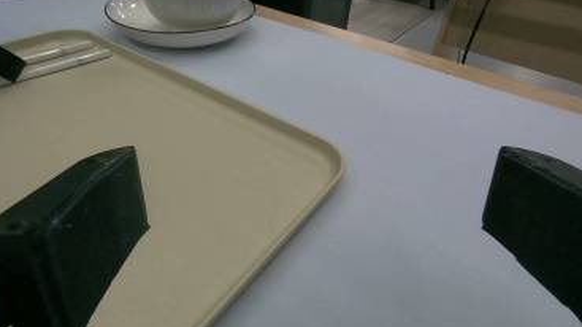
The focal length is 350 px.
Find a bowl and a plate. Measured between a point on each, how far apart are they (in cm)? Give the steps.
Bowl: pixel (187, 7), depth ≈ 36.8 cm
Plate: pixel (159, 32), depth ≈ 36.9 cm
Gap across the image ≈ 4.1 cm
Depth gap = 36.9 - 36.8 = 0.1 cm
Total distance = √(gap across the image² + depth gap²) = √(4.1² + 0.1²) = 4.1 cm
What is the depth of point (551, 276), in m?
0.073
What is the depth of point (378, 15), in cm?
270.3
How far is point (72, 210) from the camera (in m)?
0.061
